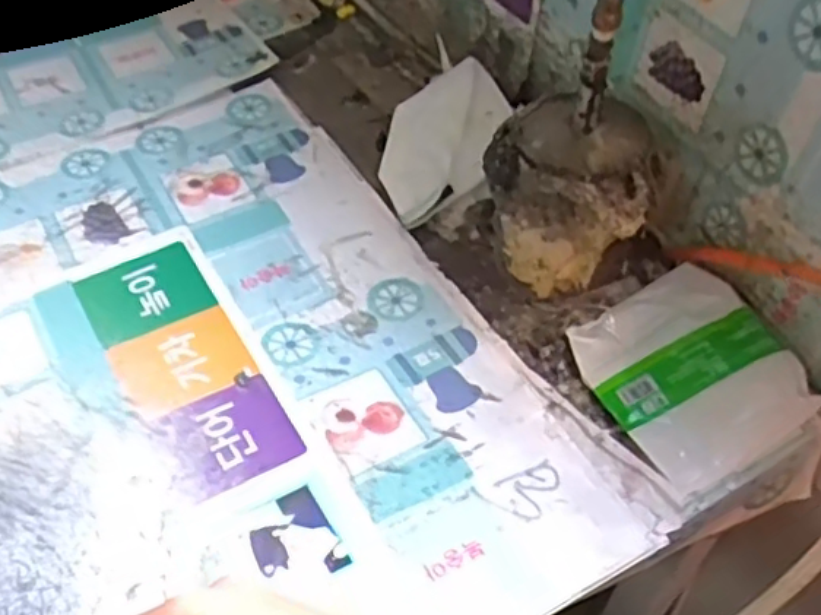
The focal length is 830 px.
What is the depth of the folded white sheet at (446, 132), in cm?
65.0
